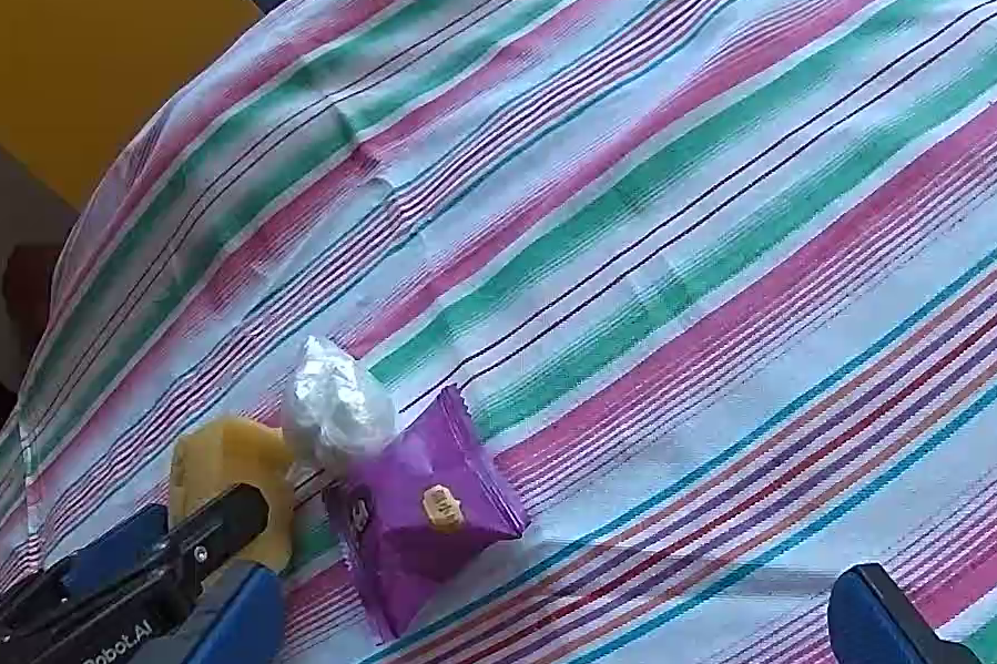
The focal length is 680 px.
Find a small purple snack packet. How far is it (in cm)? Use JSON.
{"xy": [421, 506], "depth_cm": 18.6}
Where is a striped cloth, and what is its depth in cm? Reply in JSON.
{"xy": [938, 175], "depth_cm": 18.1}
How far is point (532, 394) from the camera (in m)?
0.22
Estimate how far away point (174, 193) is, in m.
0.33
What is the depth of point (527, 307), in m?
0.23
